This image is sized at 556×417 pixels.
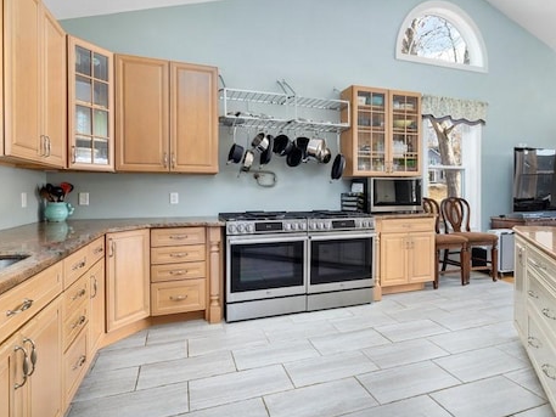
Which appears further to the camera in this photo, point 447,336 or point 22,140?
point 447,336

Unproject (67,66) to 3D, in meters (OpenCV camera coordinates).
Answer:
(-1.50, -1.03, 2.64)

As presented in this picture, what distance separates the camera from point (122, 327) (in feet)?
9.05

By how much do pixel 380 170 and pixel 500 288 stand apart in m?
1.93

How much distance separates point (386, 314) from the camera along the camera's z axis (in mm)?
3186

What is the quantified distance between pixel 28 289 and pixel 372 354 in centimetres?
201

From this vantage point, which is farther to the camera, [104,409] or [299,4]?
[299,4]

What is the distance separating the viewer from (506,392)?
1.91m

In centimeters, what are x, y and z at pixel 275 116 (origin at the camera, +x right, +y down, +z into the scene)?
(-1, -100, 380)

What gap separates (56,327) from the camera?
165 cm

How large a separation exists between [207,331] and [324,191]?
193 centimetres

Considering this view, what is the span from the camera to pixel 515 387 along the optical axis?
1.95 metres

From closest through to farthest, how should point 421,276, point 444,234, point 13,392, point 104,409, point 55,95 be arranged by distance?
point 13,392 → point 104,409 → point 55,95 → point 421,276 → point 444,234

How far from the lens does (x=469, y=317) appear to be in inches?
118

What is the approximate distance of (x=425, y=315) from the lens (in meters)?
3.11

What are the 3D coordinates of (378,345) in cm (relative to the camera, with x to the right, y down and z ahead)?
(74, 100, 255)

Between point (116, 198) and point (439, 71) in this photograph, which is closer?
point (116, 198)

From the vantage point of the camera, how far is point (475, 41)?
4.65 m

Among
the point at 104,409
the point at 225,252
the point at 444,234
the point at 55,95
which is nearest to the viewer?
the point at 104,409

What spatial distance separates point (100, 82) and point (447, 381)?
3.26 meters

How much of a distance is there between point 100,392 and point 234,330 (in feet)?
3.45

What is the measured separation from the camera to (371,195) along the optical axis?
369 cm

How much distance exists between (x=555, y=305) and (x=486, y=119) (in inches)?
148
